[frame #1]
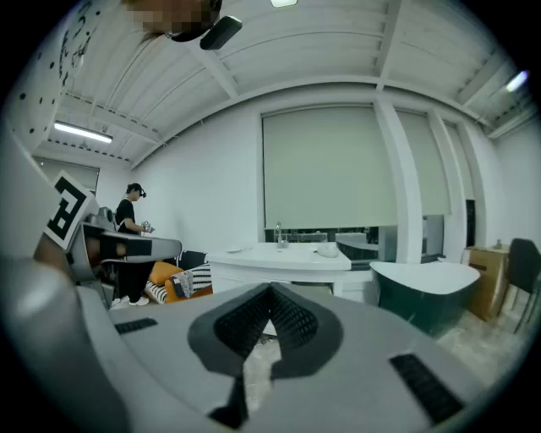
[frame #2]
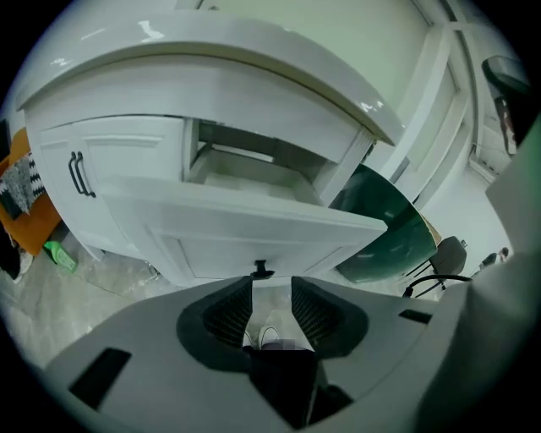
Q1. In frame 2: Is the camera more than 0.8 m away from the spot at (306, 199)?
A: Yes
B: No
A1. B

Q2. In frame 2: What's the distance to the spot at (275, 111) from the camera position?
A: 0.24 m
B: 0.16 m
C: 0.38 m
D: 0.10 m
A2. B

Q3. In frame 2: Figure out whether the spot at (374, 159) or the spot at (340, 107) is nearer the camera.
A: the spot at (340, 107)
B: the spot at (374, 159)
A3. A

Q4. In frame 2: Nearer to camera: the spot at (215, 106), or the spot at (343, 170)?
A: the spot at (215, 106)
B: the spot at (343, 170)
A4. A

